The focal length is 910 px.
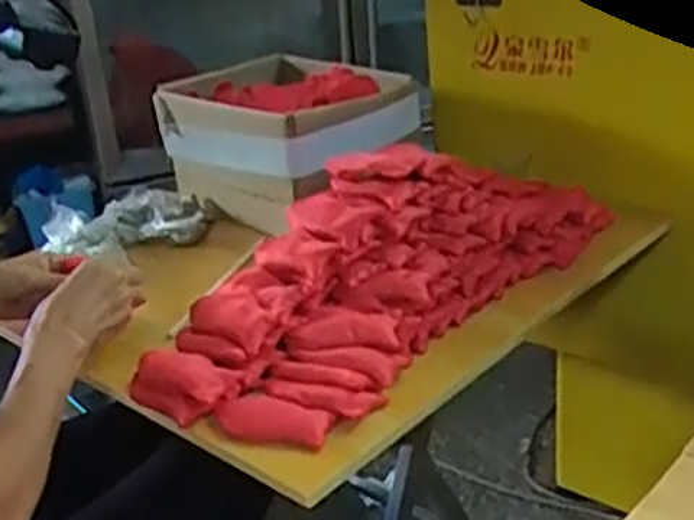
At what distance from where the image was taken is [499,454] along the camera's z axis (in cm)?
144.5

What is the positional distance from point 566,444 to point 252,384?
28.56 inches

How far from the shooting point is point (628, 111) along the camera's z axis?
100.6 centimetres

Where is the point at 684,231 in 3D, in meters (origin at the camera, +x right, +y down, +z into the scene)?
(0.375, -0.031, 1.021)

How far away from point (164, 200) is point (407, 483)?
421 millimetres

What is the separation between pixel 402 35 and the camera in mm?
1817

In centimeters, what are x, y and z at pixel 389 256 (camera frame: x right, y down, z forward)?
(3.8, -0.3, 82.2)

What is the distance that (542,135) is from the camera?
1.05 m

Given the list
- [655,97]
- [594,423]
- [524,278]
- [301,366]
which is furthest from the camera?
[594,423]

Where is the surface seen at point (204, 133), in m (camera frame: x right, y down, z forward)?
(-0.171, -0.152, 1.093)

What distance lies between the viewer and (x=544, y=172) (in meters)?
1.06

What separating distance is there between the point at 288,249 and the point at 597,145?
0.42 m

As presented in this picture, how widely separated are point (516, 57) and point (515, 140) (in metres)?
0.10

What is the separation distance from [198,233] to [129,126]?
34.84 inches

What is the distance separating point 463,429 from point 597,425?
9.54 inches

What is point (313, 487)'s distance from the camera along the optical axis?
2.134ft

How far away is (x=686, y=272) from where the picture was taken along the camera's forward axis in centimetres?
103.0

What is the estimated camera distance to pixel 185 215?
1037mm

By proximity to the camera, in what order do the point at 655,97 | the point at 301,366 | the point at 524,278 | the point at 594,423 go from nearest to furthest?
1. the point at 301,366
2. the point at 524,278
3. the point at 655,97
4. the point at 594,423

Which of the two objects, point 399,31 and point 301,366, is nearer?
point 301,366

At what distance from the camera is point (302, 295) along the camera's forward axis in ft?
2.59

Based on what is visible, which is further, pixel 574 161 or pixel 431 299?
pixel 574 161
